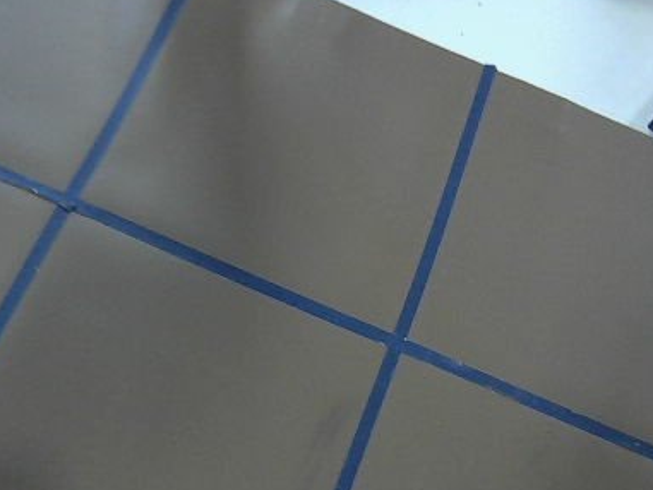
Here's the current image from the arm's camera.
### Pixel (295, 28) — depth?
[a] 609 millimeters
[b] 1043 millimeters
a

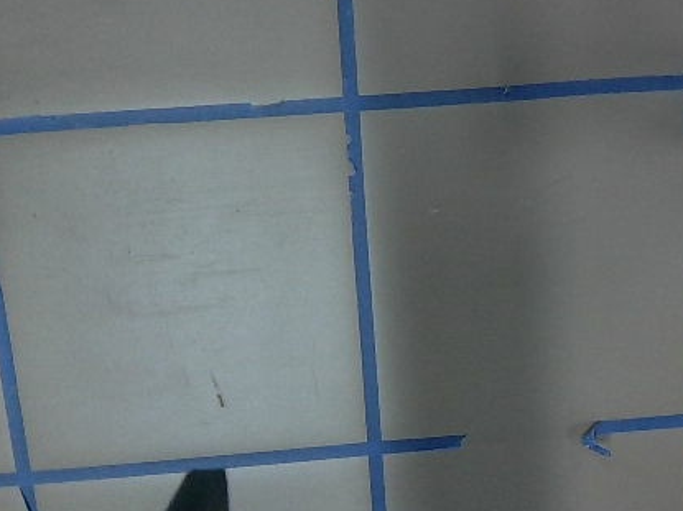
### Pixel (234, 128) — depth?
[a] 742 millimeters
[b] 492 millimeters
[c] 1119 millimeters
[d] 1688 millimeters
b

